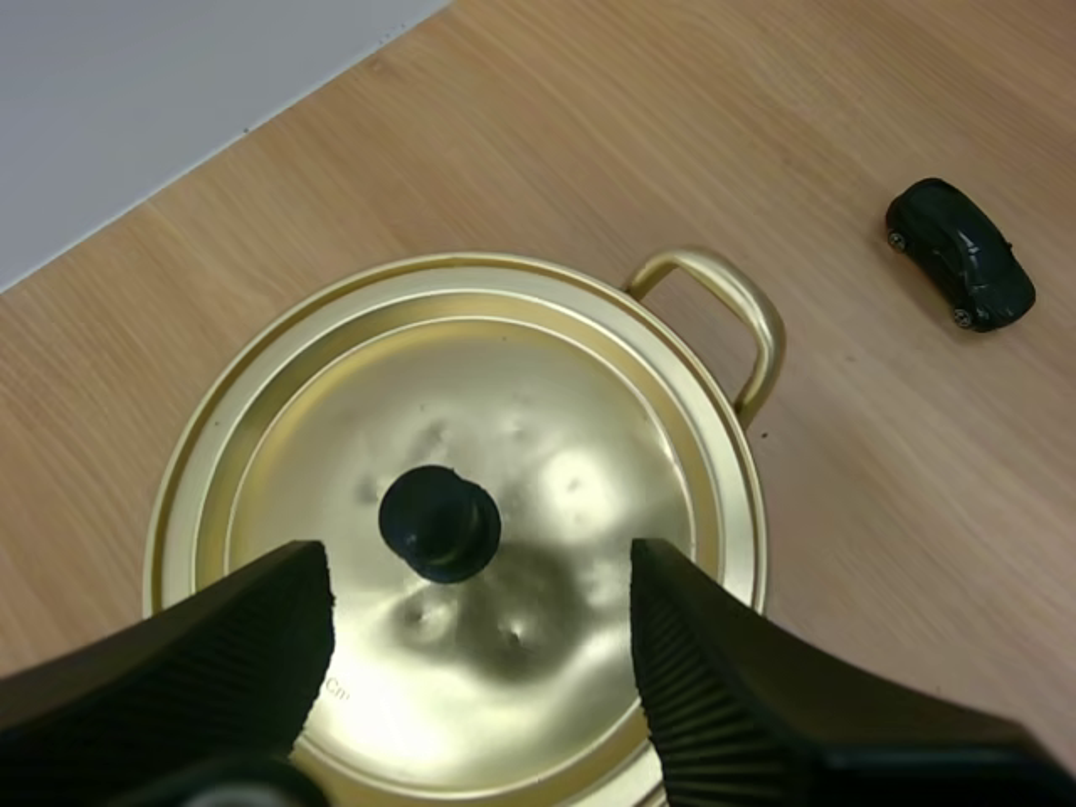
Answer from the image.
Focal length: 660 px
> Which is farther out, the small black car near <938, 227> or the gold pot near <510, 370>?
small black car
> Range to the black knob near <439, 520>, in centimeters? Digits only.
15.3
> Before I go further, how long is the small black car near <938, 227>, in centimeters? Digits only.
6.6
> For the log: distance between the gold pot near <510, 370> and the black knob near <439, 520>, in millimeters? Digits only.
59
